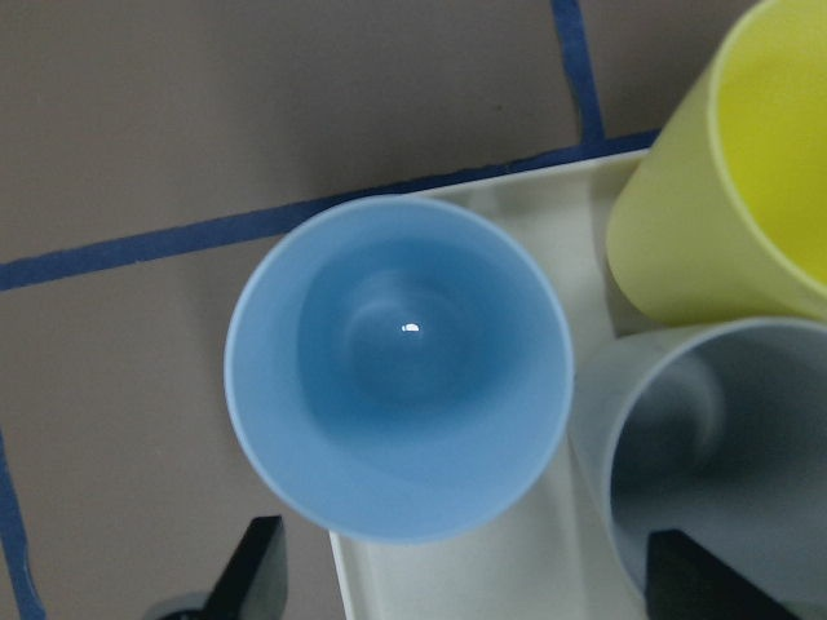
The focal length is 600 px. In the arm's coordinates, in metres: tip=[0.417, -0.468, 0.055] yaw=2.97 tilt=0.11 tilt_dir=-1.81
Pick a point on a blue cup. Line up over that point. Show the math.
Blue cup: pixel (401, 367)
Spot straight below the gripper: (452, 472)
Offset right in the picture ≈ -0.018 m
Offset up in the picture ≈ 0.039 m
Picture right, in the arm's axes = (cos(yaw), sin(yaw)) = (cos(2.97), sin(2.97)) = (-0.985, 0.171)
Picture up, in the arm's axes = (-sin(yaw), cos(yaw)) = (-0.171, -0.985)
Move = offset right × picture right + offset up × picture up = -0.018 × (-0.985, 0.171) + 0.039 × (-0.171, -0.985) = (0.011, -0.041) m
Goal = tip + move = (0.417, -0.468) + (0.011, -0.041) = (0.428, -0.509) m
Length of the move = √(0.011² + (-0.041)²) = 0.042 m
Already lined up (within 0.02 m)? 0.042 ≥ 0.02, so no
